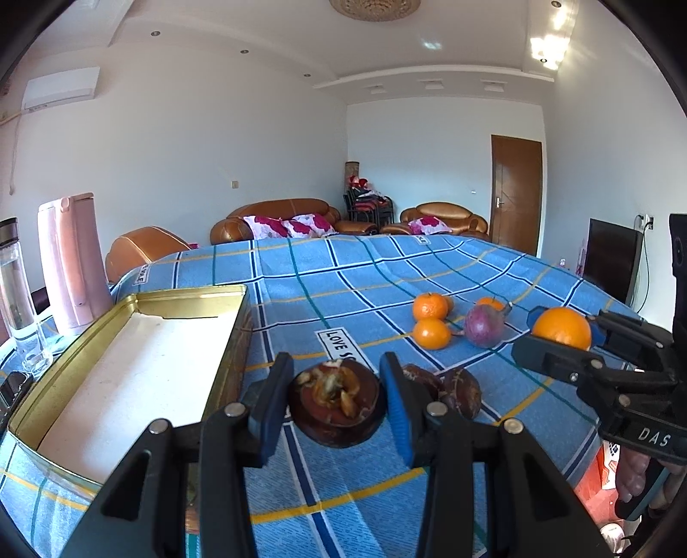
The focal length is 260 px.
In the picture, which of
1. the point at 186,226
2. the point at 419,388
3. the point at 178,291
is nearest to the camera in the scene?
the point at 419,388

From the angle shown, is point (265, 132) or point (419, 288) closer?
point (419, 288)

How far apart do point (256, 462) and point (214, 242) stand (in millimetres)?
2824

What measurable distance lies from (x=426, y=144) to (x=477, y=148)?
86.2 centimetres

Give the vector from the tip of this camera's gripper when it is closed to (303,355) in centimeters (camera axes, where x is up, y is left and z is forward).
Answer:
(-3.0, 3.4, 13.7)

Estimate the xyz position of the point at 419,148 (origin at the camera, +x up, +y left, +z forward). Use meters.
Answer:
(2.425, -1.405, 3.758)

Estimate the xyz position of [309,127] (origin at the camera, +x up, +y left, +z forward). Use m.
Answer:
(2.559, 0.407, 3.447)

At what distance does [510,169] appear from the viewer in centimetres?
315.0

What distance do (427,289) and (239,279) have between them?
0.332 m

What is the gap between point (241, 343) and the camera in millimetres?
248

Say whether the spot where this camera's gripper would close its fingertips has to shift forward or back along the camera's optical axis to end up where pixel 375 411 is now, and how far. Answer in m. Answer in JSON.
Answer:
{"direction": "back", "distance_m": 0.039}

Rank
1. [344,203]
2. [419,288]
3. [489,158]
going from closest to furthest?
[419,288] → [489,158] → [344,203]

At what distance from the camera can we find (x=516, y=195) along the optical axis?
10.672 ft

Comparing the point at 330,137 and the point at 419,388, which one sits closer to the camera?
the point at 419,388

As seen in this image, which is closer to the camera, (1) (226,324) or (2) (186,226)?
(1) (226,324)

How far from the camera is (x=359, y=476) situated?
137 millimetres

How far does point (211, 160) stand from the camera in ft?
7.756

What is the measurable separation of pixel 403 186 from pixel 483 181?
1.379 m

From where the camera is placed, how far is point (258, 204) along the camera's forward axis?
285.7 cm

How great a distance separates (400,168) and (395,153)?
30.7 cm

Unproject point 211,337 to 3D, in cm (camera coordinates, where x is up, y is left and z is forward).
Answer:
(-5.3, 15.1, 29.1)

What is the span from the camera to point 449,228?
3334 mm

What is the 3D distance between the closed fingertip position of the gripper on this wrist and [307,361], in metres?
0.135

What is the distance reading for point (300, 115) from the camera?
3.239m

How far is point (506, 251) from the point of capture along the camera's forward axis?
1.669 ft

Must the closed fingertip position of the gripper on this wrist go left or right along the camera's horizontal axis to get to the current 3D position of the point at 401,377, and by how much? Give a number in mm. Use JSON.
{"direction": "right", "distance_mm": 25}

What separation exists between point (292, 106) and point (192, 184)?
197.2 cm
